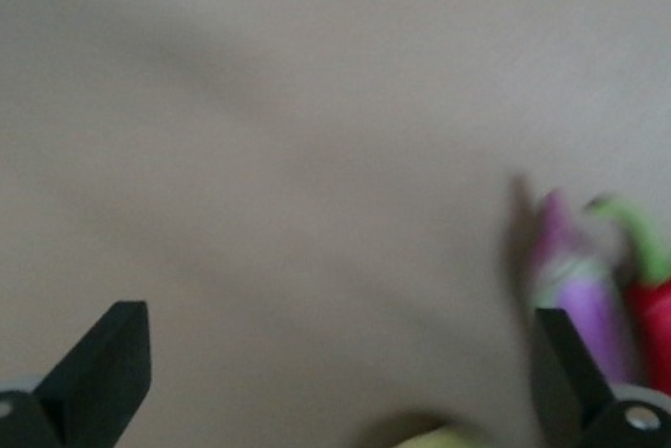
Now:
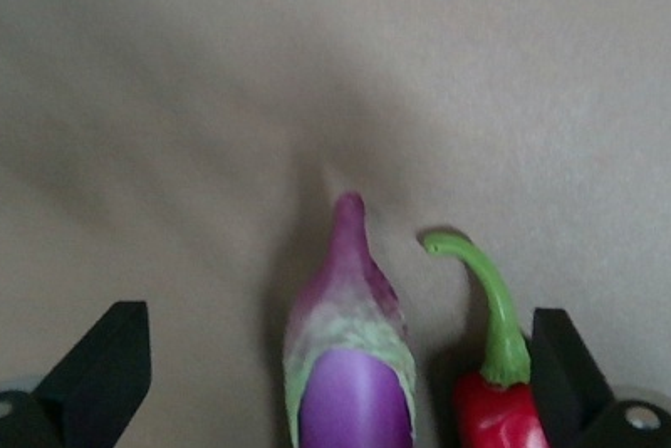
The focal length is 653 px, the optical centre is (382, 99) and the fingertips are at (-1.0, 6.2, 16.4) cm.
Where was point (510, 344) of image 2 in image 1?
[656, 257]
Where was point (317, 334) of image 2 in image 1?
[551, 277]
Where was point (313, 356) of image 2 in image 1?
[550, 290]
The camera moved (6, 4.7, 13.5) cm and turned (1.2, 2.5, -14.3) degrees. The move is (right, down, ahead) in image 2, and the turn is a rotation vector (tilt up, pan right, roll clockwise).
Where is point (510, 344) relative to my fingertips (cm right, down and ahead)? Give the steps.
Same point in image 1: (656, 257)
Lens distortion: too large to triangulate
Depth ≈ 19.2 cm
Right of the camera = (x - centre x) · depth / focal length = (510 - 382) · 19.2 / 653 = 3.8 cm
Down from the camera = (y - centre y) · depth / focal length = (344 - 99) · 19.2 / 653 = 7.2 cm
Offset = (right, down, depth) - fingertips = (3.8, 7.2, 19.2) - (-1.0, 6.2, 16.4) = (4.8, 1.0, 2.8) cm
Between the fingers? no
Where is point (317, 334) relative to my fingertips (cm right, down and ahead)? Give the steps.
Same point in image 1: (551, 277)
Lens distortion: small
With the camera's turn undone = (551, 277) rotated by (-1.2, -2.5, 14.3) degrees = (472, 323)
Shift in x = 472 - 317 = 155 px
Pixels from centre = 472 - 382 = 90 px
Depth = (focal length · move right - pixels from centre · move ahead) / shift = (653 · 6 - 90 · 13.5) / 155 = (3918 - 1215) / 155 = 2703 / 155 = 17.4 cm
Right of the camera = (x - centre x) · depth / focal length = (317 - 382) · 17.4 / 653 = -1.7 cm
Down from the camera = (y - centre y) · depth / focal length = (334 - 99) · 17.4 / 653 = 6.3 cm
Offset = (right, down, depth) - fingertips = (-1.7, 6.3, 17.4) - (-1.0, 6.2, 16.4) = (-0.7, 0.1, 1.0) cm
Between the fingers? maybe
